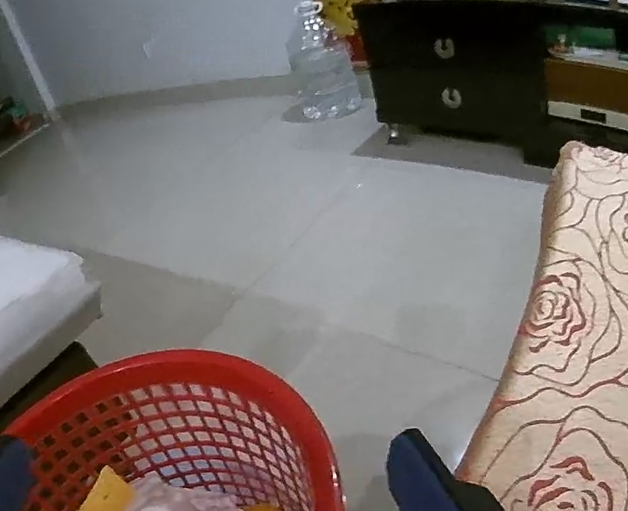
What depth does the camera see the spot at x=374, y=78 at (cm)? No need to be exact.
about 134 cm

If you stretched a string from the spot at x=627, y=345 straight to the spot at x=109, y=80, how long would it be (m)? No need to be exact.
about 3.02 m

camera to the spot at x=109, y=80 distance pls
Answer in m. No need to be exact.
about 2.68 m

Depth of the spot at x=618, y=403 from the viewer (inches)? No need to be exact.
about 9 in

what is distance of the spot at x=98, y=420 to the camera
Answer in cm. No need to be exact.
about 25 cm

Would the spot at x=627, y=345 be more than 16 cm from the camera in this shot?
yes

